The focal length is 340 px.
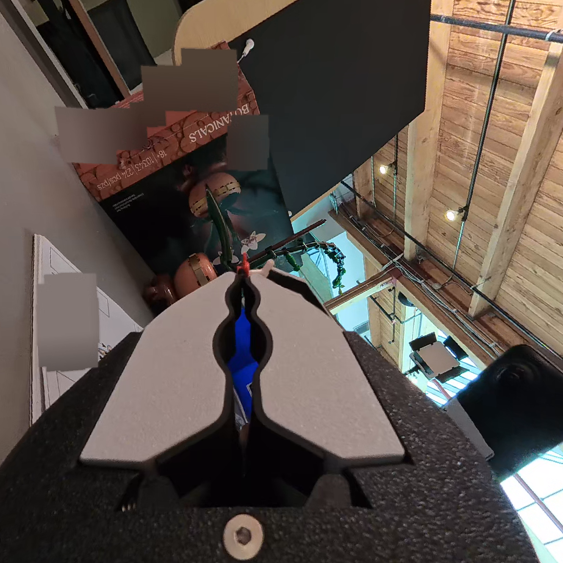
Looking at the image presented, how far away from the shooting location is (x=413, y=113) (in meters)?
0.732

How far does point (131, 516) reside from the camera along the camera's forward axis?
48 mm

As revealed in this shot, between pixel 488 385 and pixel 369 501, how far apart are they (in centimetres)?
17.2

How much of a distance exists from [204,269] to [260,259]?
6.8cm

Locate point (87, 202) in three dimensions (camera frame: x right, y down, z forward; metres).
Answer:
(-0.184, -0.073, 0.303)

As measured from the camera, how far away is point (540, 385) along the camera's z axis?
18.0cm

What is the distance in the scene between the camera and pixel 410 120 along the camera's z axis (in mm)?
732

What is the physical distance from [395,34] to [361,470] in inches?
27.71

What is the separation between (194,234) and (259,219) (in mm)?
86

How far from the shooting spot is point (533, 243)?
3.636 m

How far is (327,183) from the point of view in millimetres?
653

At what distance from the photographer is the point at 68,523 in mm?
49

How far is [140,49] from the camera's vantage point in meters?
2.235

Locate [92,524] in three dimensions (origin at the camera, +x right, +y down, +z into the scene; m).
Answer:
(-0.029, 0.037, 0.046)

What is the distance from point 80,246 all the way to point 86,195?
0.333ft

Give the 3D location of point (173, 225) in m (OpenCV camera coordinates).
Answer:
(-0.129, -0.065, 0.392)

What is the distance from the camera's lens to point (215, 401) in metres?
0.073

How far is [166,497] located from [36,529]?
0.81 inches
